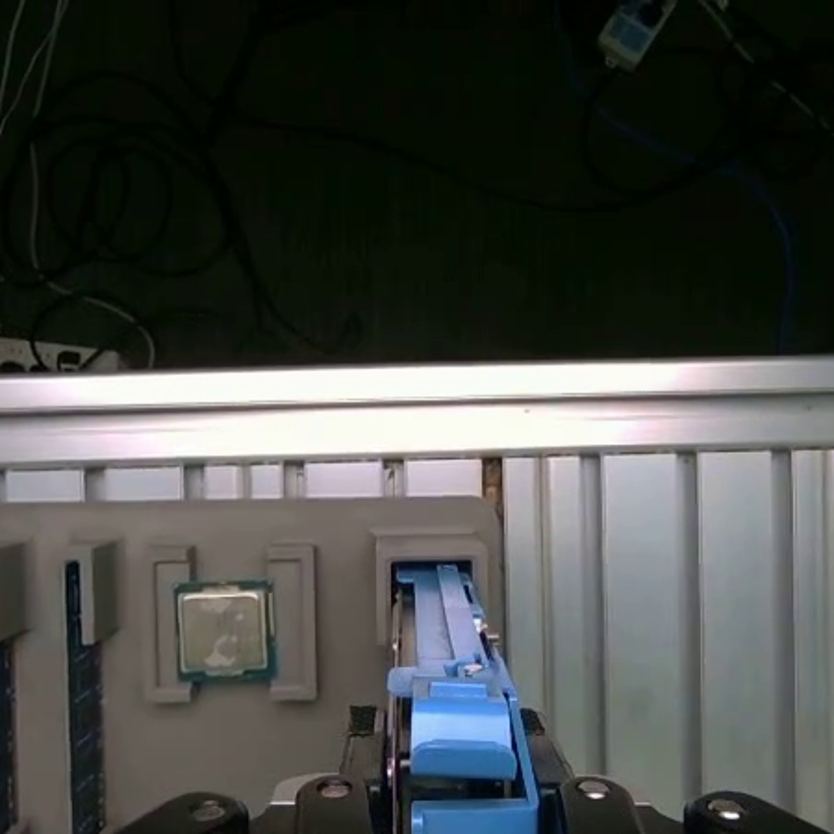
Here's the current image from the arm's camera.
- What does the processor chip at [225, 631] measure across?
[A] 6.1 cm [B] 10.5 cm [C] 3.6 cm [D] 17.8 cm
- [C] 3.6 cm
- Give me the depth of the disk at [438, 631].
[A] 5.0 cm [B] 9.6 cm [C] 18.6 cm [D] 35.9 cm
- [C] 18.6 cm
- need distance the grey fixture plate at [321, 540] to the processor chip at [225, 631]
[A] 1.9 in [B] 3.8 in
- [A] 1.9 in
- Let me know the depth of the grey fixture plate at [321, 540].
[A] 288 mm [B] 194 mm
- [A] 288 mm
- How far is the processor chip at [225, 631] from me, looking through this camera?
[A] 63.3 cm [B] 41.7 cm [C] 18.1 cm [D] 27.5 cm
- [D] 27.5 cm
